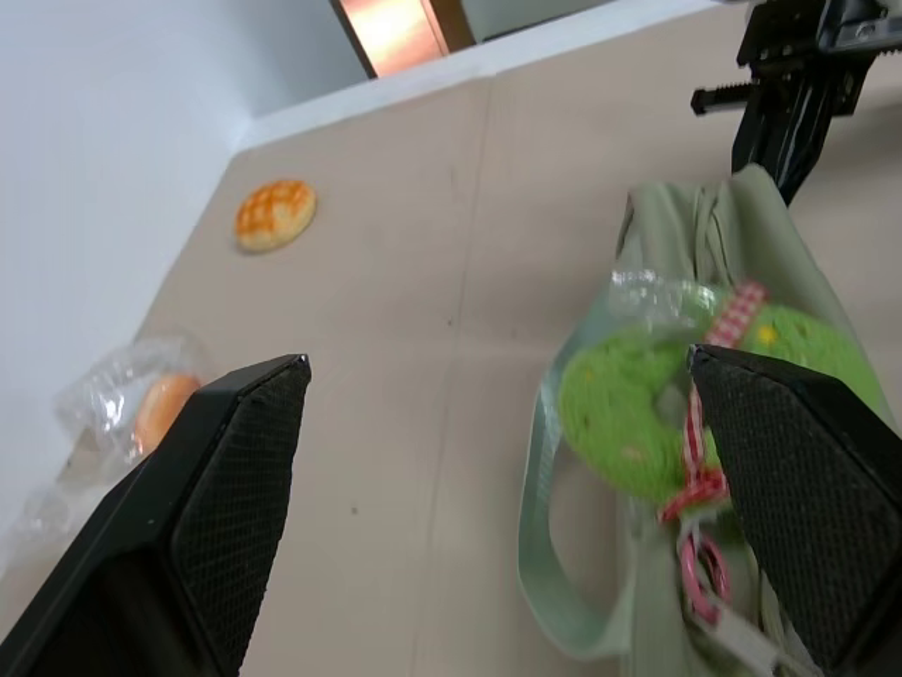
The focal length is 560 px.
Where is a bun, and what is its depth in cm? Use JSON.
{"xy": [276, 212], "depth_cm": 57.7}
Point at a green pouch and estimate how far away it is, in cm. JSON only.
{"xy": [725, 233], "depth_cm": 23.4}
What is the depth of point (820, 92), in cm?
24.6
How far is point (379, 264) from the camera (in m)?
0.510
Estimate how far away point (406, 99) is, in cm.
68.9
